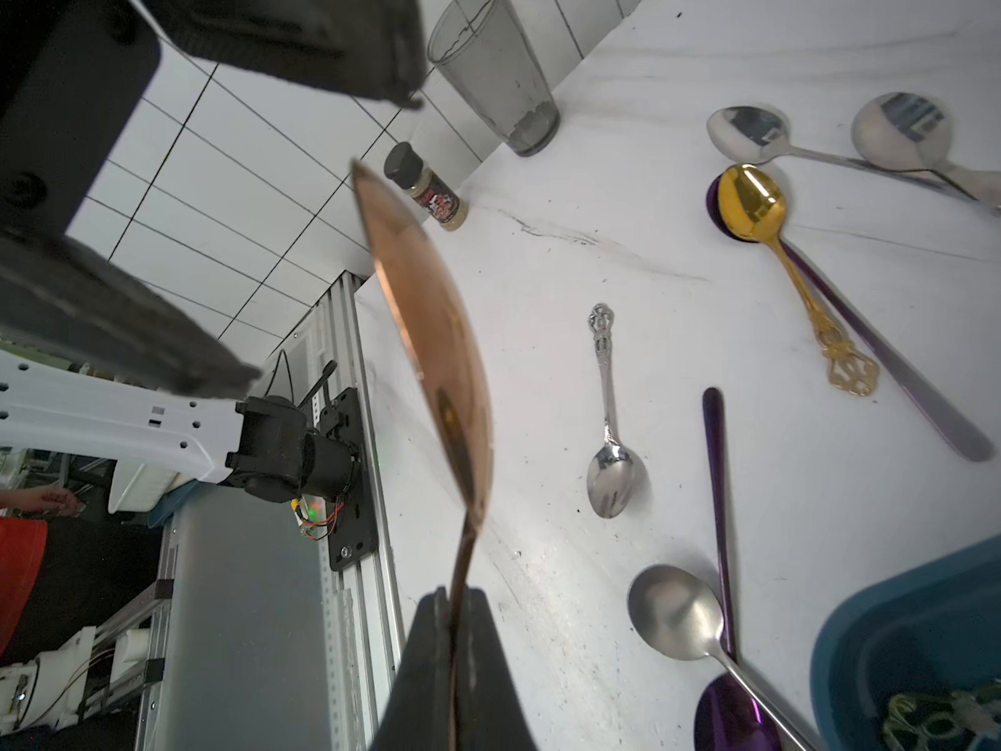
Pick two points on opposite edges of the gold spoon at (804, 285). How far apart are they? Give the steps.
True size: about 16.2 cm
Edges: (728, 169), (873, 390)
Size in the image = sqrt((873 - 728)^2 + (390 - 169)^2) = 264 px
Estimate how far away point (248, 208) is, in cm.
54.9
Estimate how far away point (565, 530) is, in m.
0.321
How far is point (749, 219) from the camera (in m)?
0.289
